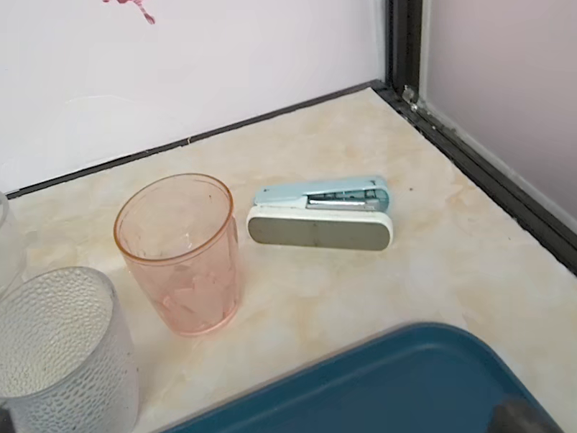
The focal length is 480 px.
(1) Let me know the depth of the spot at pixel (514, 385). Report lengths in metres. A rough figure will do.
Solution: 0.28m
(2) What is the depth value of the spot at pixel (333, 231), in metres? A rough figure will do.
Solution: 0.36m
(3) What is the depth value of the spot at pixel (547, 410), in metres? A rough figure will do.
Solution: 0.27m
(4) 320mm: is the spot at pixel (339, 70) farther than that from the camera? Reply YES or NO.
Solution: YES
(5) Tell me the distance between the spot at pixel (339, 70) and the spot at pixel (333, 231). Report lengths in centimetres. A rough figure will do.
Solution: 27cm
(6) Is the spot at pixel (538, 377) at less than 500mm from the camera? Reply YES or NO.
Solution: YES
